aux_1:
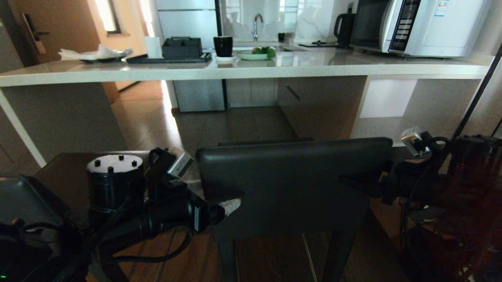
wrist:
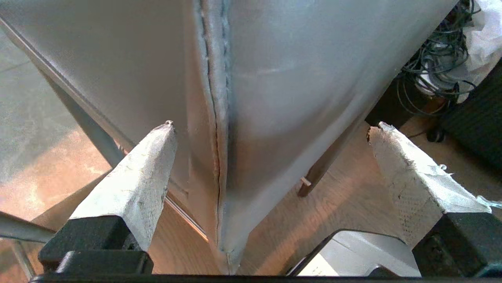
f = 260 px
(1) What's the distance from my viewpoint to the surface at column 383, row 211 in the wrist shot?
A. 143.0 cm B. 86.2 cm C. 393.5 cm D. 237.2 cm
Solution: B
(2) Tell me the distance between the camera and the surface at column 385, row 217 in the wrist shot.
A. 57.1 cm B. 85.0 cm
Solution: B
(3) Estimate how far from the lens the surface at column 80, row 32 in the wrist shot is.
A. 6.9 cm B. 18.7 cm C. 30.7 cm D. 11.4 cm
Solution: C
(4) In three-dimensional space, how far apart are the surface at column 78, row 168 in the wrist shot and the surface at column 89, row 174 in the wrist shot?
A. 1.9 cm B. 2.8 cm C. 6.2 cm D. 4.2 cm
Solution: D
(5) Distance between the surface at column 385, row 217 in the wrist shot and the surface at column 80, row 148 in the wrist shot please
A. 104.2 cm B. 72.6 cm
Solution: A
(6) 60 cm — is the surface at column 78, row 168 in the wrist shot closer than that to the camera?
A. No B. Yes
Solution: A
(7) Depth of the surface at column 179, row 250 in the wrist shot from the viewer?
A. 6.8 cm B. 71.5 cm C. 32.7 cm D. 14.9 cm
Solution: B
